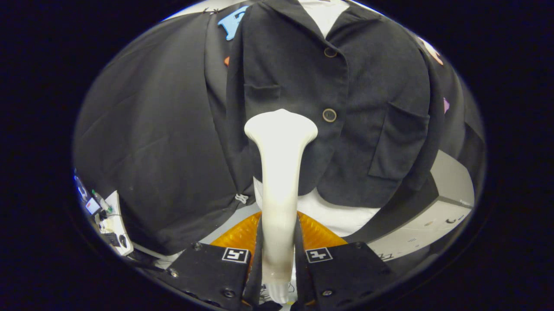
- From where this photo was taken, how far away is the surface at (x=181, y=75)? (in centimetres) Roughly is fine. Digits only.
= 45
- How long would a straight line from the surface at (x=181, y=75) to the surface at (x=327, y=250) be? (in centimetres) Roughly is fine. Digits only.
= 88
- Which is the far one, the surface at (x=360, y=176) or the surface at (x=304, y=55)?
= surface at (x=360, y=176)
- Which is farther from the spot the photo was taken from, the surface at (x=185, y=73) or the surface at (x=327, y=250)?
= surface at (x=185, y=73)
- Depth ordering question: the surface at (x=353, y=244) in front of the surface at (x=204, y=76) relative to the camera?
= Yes.
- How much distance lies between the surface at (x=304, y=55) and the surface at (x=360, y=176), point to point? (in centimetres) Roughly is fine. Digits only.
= 23
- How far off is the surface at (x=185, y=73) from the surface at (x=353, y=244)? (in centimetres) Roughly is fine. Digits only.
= 90
